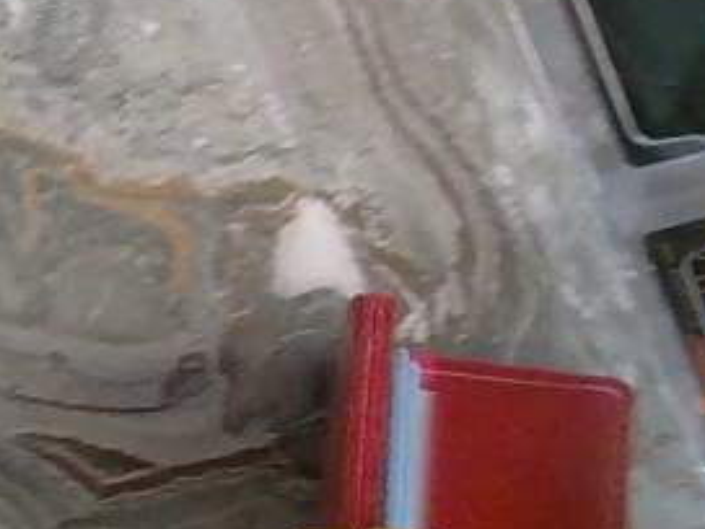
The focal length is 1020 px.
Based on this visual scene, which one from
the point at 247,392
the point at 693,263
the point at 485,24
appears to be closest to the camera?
the point at 247,392

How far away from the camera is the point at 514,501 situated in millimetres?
195

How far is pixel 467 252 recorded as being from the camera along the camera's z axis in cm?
20.5

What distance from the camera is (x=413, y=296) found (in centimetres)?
19.2

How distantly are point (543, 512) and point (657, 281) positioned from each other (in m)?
0.08

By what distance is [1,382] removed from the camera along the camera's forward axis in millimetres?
133

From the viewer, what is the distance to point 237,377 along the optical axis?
0.16 metres

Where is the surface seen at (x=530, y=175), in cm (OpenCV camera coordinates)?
(3.9, -2.0, 22.2)

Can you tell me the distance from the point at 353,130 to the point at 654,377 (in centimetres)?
11.4

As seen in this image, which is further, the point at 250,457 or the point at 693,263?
the point at 693,263

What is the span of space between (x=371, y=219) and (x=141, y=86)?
0.172ft

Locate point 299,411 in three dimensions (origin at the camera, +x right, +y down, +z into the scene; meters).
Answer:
(-0.009, 0.024, 0.170)

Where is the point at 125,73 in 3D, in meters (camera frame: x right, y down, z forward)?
(-0.034, -0.028, 0.150)

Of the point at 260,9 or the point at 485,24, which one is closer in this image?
the point at 260,9

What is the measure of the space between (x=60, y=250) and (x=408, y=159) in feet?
0.25

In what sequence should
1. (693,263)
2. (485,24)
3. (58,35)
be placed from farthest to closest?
1. (693,263)
2. (485,24)
3. (58,35)

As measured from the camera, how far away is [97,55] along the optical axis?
147mm

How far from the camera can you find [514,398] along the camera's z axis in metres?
0.19

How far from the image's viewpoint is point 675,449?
0.26 meters

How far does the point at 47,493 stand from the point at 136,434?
0.051 ft

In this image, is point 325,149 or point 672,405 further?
point 672,405

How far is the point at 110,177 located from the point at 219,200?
2.0cm

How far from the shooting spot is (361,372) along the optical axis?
0.361ft
